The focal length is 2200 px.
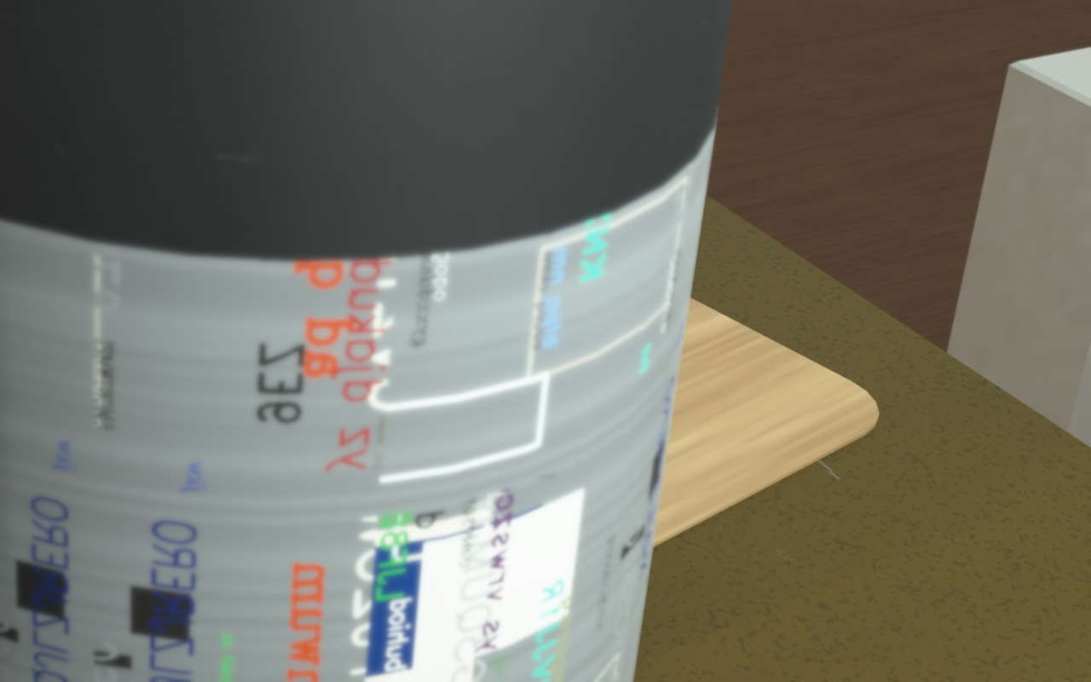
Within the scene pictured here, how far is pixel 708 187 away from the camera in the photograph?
218.9cm

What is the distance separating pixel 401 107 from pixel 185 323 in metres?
0.03

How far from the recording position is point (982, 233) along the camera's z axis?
5.664 feet

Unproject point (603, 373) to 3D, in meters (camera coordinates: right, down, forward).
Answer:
(0.005, 0.003, 0.197)

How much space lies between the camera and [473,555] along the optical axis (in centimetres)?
19.6

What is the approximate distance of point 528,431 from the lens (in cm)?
19.2

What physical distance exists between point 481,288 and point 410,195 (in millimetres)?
12

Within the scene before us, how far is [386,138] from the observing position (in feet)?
0.56

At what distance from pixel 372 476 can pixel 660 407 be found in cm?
3.7

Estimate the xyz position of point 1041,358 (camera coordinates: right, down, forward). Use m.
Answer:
(0.384, 0.014, 1.701)

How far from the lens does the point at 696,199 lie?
20.5 cm

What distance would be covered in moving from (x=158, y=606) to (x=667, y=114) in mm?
61

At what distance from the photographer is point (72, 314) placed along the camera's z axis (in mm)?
177

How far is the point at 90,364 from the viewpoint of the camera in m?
0.18

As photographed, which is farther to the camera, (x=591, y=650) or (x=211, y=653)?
(x=591, y=650)

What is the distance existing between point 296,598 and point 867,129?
221.5 centimetres

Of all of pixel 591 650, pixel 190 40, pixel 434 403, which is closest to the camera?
pixel 190 40

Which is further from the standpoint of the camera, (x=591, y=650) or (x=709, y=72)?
(x=591, y=650)

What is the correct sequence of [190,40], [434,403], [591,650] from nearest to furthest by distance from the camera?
[190,40]
[434,403]
[591,650]

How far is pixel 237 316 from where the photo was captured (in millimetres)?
176

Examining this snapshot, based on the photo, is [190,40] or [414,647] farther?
[414,647]

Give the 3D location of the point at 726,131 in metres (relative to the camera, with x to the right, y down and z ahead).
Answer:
(0.191, -0.221, 2.316)
